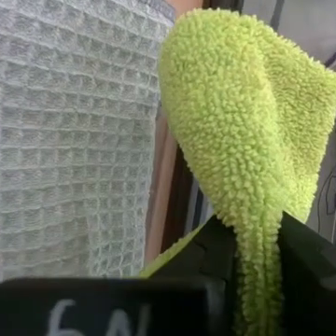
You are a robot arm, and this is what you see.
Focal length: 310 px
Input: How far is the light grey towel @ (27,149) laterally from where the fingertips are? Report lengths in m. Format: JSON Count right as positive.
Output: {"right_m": -0.093}
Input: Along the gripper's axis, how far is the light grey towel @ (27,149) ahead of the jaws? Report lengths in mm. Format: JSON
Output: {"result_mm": 33}
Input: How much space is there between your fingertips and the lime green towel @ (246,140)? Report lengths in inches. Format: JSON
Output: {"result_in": 1.4}
